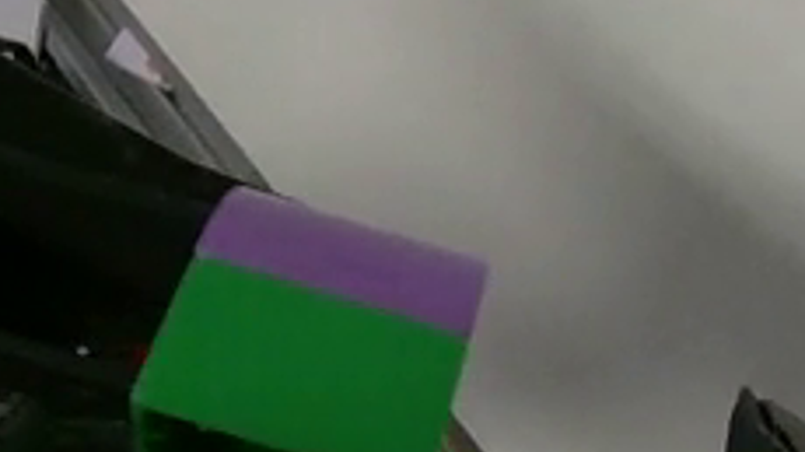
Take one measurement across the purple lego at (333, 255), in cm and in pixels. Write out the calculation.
Physical size ≈ 3.2 cm
Edge pixels: (211, 218), (478, 300)
Apparent size = √((478 − 211)² + (300 − 218)²) = 279 px
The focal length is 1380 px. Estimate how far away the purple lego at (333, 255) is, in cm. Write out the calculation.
Distance from the camera = focal length × physical size / apparent size = 1380 × 3.2 / 279 = 15.8 cm
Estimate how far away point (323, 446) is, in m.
0.14
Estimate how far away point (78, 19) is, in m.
0.57
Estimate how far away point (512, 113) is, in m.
0.37
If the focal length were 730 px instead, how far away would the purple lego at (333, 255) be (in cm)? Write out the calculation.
Distance from the camera = focal length × physical size / apparent size = 730 × 3.2 / 279 = 8.4 cm
